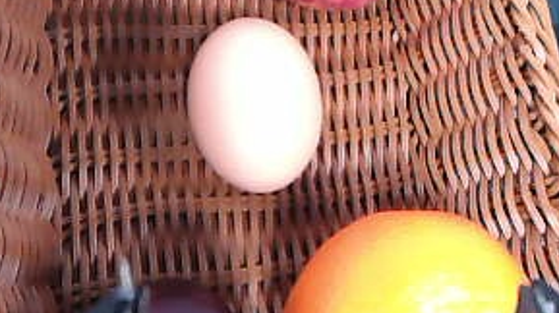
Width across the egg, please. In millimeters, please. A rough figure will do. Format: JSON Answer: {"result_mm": 43}
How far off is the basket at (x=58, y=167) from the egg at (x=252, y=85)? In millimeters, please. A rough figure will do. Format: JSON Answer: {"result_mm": 72}
